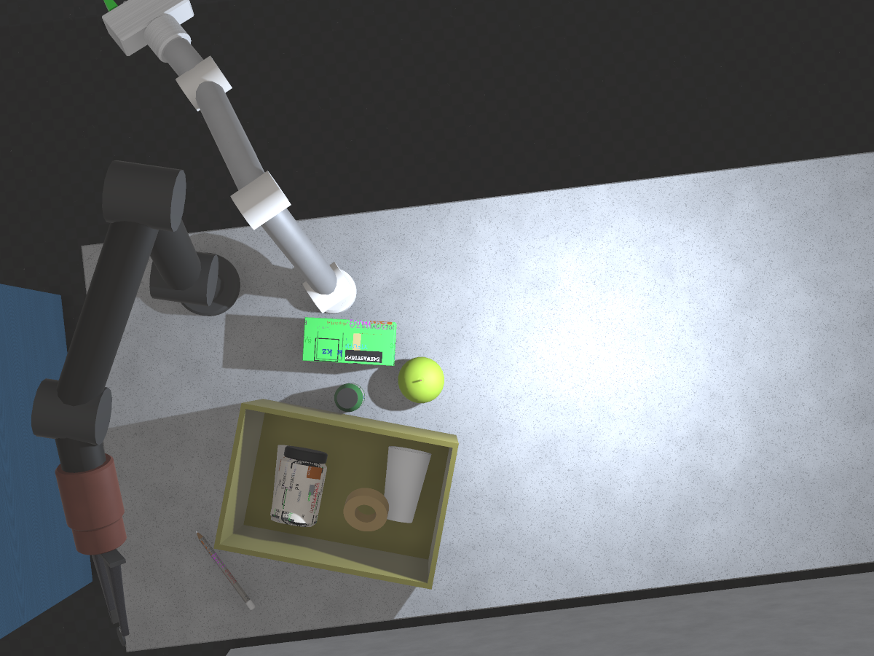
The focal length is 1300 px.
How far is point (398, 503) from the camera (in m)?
1.919
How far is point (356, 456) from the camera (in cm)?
197.9
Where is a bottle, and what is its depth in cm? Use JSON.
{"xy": [349, 397], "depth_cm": 189.7}
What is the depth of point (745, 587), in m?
2.899
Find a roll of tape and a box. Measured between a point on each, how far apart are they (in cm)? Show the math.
Roll of tape: at (362, 518), depth: about 192.0 cm
Box: at (349, 341), depth: about 190.9 cm
Offset across the image: about 26.2 cm
Depth offset = 192.0 - 190.9 = 1.1 cm
Distance = sqrt(offset across the image^2 + depth offset^2) = sqrt(26.2^2 + 1.1^2) = 26.2 cm
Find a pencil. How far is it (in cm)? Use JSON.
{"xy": [226, 571], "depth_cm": 196.8}
